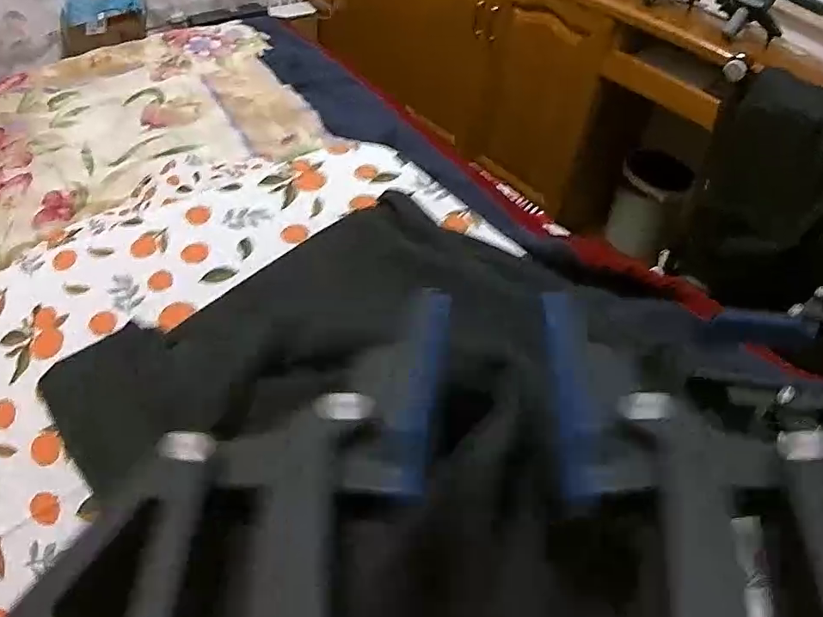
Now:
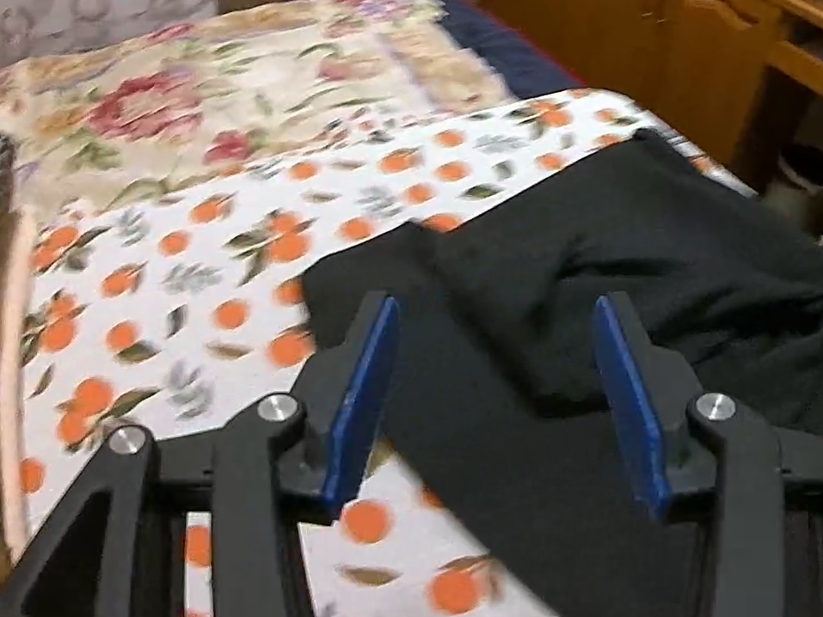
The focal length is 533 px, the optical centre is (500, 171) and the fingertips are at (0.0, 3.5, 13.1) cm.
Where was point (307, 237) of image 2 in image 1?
[61, 334]
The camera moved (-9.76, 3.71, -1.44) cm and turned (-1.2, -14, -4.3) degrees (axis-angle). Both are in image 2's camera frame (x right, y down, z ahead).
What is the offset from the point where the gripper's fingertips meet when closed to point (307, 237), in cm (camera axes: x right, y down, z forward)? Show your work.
Match in image 1: (61, 334)
Lens distortion: too large to triangulate
Depth by eye ≈ 31.8 cm
Right of the camera ≈ -12.1 cm
Down from the camera ≈ 4.2 cm
From the fingertips = (right, down, depth) - fingertips = (-12.1, 4.2, 31.8) - (0.0, 3.5, 13.1) = (-12.1, 0.7, 18.7) cm
Between the fingers? no
